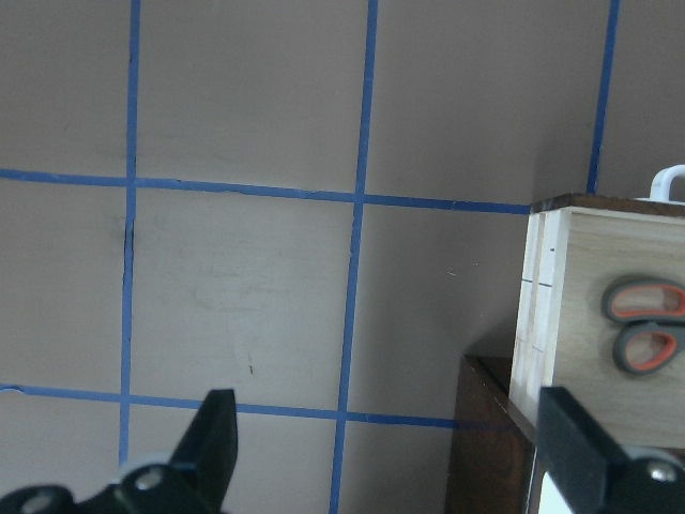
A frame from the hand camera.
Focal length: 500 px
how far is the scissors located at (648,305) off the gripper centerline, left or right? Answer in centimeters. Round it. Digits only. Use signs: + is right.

+23

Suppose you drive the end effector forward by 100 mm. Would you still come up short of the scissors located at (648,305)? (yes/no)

yes

